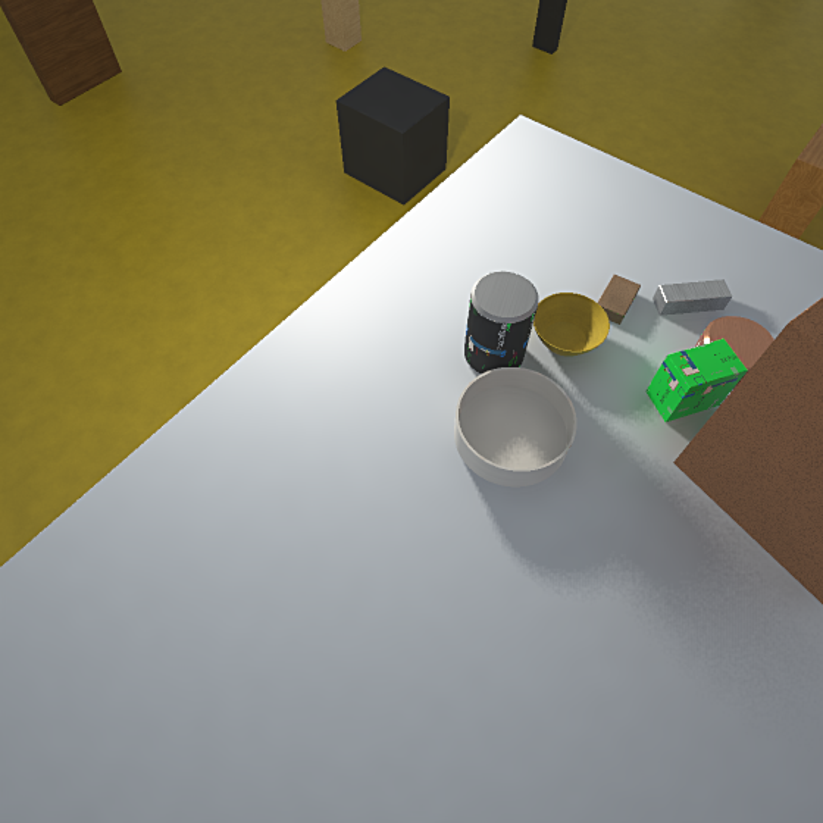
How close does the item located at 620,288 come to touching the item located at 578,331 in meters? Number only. 0.02
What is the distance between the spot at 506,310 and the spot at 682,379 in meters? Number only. 0.20
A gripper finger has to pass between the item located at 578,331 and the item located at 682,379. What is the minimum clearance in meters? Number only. 0.07
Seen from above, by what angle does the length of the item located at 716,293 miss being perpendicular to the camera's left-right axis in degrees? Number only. 84
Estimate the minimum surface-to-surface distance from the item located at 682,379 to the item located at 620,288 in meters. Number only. 0.10
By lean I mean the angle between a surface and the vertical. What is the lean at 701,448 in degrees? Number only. 0
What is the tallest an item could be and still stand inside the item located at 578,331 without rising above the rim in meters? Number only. 0.03
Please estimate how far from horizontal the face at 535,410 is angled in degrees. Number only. 0
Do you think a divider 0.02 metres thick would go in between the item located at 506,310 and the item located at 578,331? no
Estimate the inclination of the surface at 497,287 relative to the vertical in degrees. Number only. 90
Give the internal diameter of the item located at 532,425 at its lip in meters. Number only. 0.13
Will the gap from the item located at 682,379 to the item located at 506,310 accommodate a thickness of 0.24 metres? no
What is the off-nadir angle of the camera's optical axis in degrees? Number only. 31
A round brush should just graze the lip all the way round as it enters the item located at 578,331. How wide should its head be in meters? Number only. 0.09
